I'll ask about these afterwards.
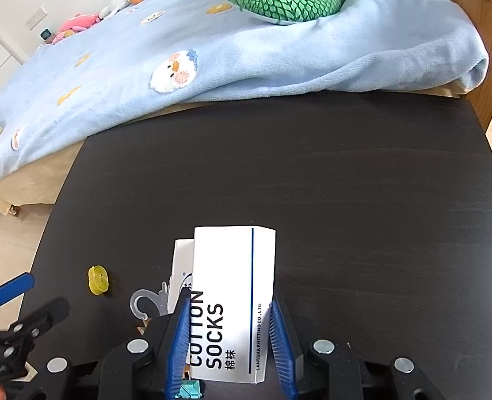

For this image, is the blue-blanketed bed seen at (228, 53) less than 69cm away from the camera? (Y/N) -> Y.
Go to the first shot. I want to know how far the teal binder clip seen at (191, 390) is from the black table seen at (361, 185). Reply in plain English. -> Around 21.6cm, point to point.
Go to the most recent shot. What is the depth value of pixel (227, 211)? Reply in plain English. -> About 24.9cm from the camera.
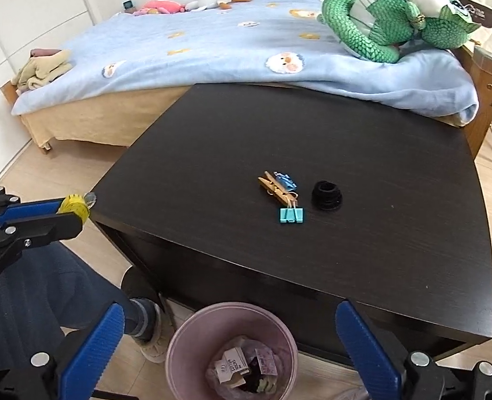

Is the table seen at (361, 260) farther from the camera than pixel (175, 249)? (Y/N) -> N.
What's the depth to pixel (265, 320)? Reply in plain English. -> 41.9cm from the camera.
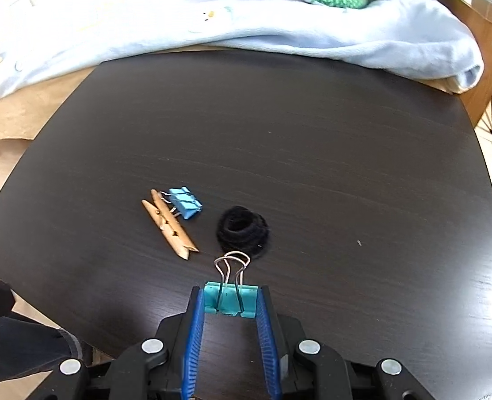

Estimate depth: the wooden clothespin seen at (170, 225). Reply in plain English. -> Its depth is about 19.2cm.
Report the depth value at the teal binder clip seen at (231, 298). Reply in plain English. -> Depth: 11.9cm.
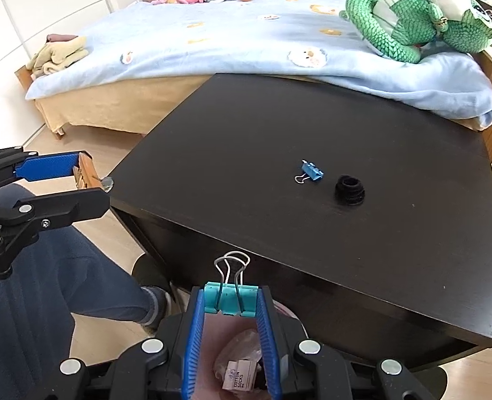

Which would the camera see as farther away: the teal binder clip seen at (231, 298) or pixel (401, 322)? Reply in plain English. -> Pixel (401, 322), it's more distant.
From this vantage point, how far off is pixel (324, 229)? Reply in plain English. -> About 28.5cm from the camera.
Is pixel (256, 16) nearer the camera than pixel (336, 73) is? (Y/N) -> N.
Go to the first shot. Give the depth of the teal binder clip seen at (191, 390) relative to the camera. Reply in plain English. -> The depth is 16.5cm.
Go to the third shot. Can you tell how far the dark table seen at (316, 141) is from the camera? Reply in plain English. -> Looks like 24.1cm.
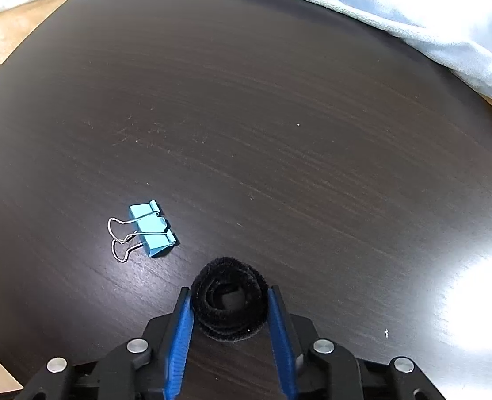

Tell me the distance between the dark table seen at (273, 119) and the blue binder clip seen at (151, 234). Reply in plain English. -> It's about 9.7cm.
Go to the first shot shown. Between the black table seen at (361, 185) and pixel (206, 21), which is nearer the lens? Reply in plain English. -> The black table seen at (361, 185) is closer.
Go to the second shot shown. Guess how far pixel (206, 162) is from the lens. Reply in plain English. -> It's about 39.5cm away.
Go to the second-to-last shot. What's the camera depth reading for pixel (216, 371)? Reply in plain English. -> That's 49.0cm.
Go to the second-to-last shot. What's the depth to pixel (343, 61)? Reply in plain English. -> Its depth is about 47.2cm.
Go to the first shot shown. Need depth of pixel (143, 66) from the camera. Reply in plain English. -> Pixel (143, 66) sits about 39.3cm away.
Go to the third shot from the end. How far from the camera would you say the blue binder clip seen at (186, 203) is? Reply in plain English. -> Roughly 20.6cm from the viewpoint.
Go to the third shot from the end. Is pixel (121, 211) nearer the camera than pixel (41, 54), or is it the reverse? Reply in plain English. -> Going with pixel (121, 211).
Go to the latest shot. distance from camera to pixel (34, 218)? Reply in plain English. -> About 13.4cm from the camera.
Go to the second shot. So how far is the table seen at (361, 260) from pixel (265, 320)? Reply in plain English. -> About 22.6cm apart.
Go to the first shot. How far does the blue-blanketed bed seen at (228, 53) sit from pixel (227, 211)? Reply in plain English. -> It comes to 20.7cm.
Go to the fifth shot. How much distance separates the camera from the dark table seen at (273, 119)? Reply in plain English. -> 16.1cm from the camera.
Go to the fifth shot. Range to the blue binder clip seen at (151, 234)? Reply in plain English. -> 12.6cm or so.
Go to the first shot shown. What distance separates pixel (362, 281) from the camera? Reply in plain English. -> Approximately 18.0cm.
